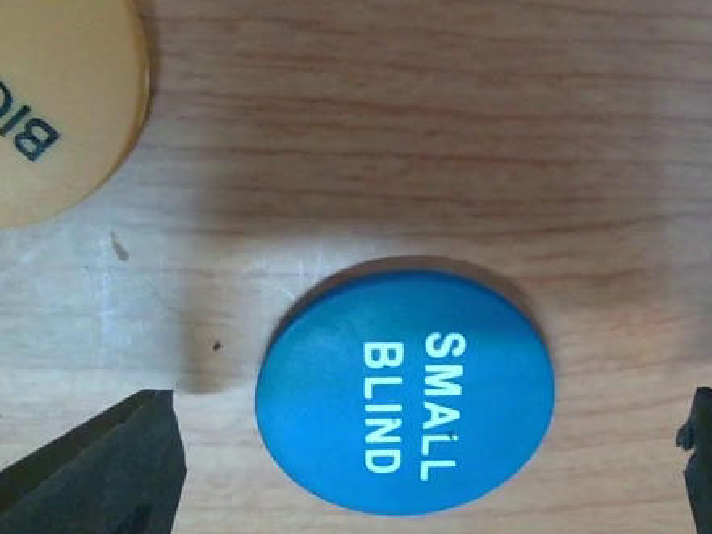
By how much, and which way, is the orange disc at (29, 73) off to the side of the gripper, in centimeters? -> 5.2 cm to the left.
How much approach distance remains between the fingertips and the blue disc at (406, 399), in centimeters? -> Approx. 0.7 cm.
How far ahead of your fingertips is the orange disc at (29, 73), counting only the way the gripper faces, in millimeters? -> Approx. 7 mm.
